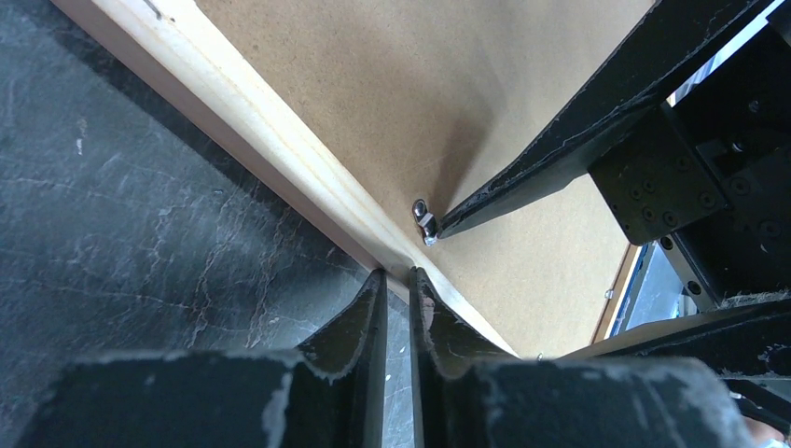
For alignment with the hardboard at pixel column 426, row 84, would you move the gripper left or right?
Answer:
right
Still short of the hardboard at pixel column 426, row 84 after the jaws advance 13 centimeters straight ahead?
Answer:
no
